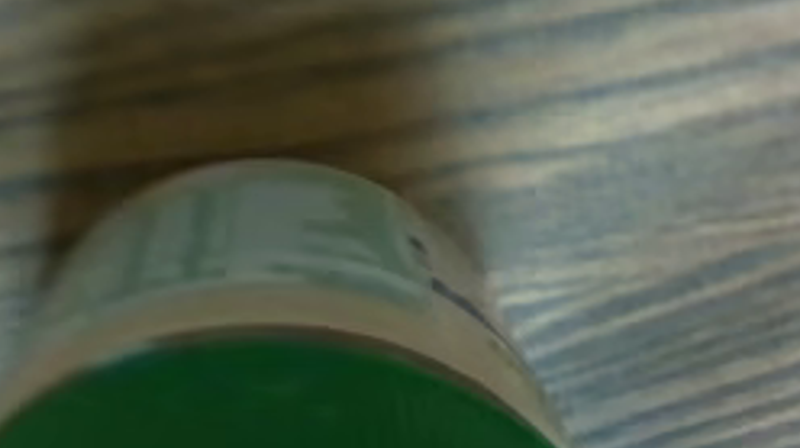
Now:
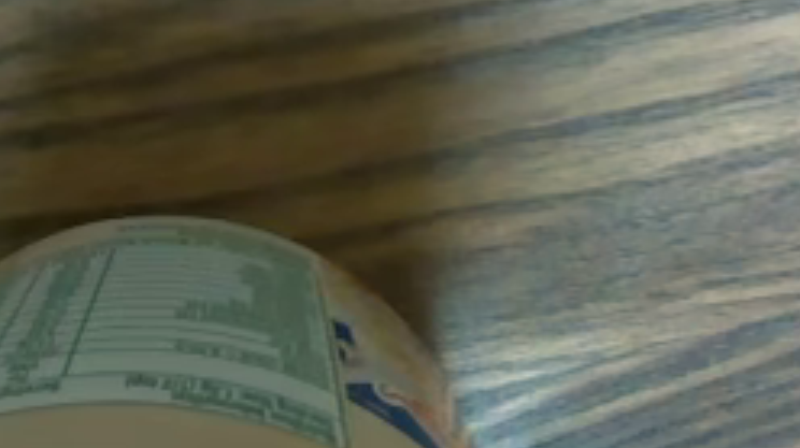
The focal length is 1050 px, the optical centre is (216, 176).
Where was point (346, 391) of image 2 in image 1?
[426, 282]
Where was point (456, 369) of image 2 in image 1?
[498, 286]
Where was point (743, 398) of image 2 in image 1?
[733, 314]
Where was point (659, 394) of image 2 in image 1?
[664, 310]
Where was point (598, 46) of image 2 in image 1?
[618, 25]
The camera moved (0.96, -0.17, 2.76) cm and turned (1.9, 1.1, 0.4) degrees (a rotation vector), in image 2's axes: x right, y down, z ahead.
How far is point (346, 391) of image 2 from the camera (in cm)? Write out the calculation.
In image 1: (426, 282)
Lens distortion: small
Corrected for the turn = (426, 282) rotated by (-1.9, -1.1, -0.4) degrees = (407, 315)
Parallax in y = 315 - 391 = -76 px
Pixels from centre = 315 - 176 = 139 px
Depth = (focal length · move down - pixels from centre · move ahead) / parallax = (1050 · (-0.17) - 139 · 2.76) / (-76) = (-178.5 - 383.64) / (-76) = -562.14 / (-76) = 7.4 cm
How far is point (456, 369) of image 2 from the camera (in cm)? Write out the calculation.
In image 1: (498, 286)
Lens distortion: small
Corrected for the turn = (498, 286) rotated by (-1.9, -1.1, -0.4) degrees = (478, 319)
Parallax in y = 319 - 369 = -50 px
Pixels from centre = 319 - 176 = 143 px
Depth = (focal length · move down - pixels from centre · move ahead) / parallax = (1050 · (-0.17) - 143 · 2.76) / (-50) = (-178.5 - 394.68) / (-50) = -573.18 / (-50) = 11.5 cm
